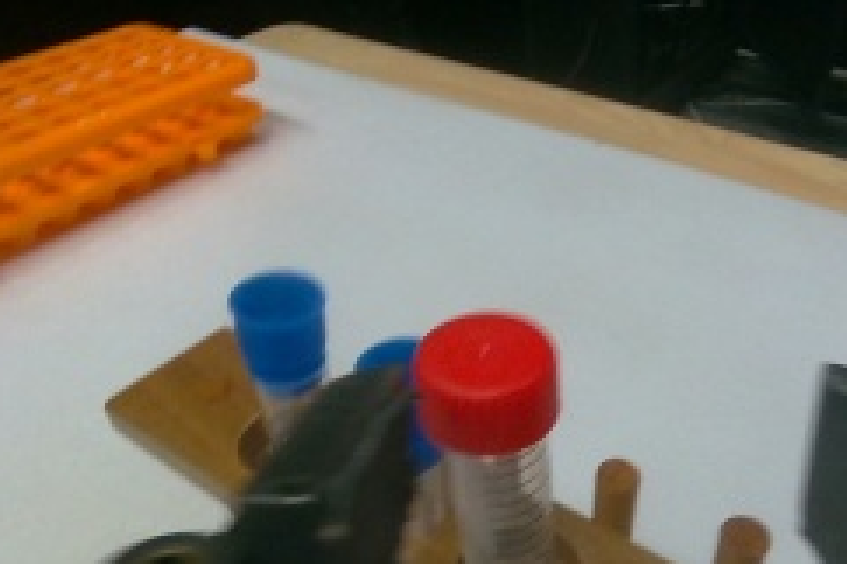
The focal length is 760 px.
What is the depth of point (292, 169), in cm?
43.4
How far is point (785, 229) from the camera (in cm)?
37.1
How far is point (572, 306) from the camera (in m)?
0.331
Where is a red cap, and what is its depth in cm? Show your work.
Position in the image: (488, 355)
Endpoints: (480, 313), (491, 453)
Span in the image = sqrt((491 - 480)**2 + (453 - 313)**2) = 140 px
True span ~ 2.1 cm
Depth = focal length * true span / span in the image = 760 * 2.1 / 140 = 11.4 cm
